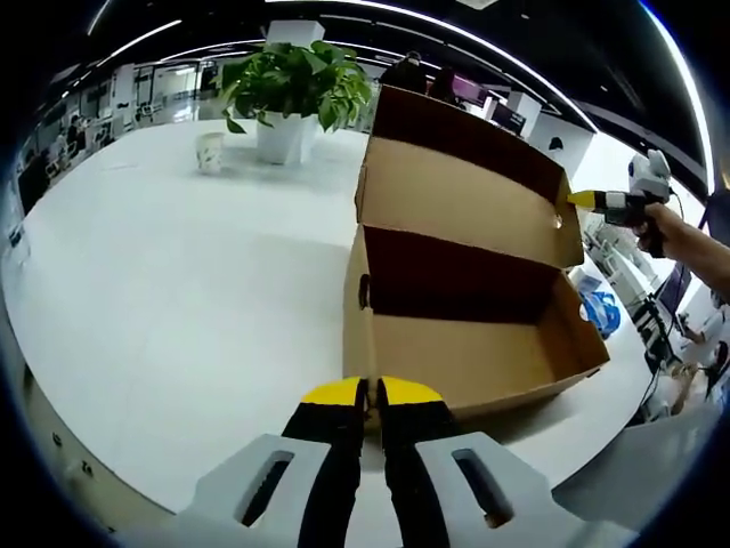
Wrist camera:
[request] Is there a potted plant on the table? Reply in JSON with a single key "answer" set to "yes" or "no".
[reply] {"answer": "yes"}
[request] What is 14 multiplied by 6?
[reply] 14 multiplied by 6 is 84.
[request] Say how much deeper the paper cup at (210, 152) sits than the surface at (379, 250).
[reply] 14.6 cm
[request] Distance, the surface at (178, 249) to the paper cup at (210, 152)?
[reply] 26.1 cm
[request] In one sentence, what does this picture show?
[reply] It shows a wide-angle view of two yellow-tipped grippers at an open, empty cardboard box on a white table in an office.
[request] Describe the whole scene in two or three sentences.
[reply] A gripper with yellow tips reaches toward an open cardboard box on a white table, while a second, hand-held gripper is at the right side of the open lid. A leafy green plant in a white pot and a cup stand farther back on the table. Behind them is an office with desks, people and bright strip lights on a dark ceiling.
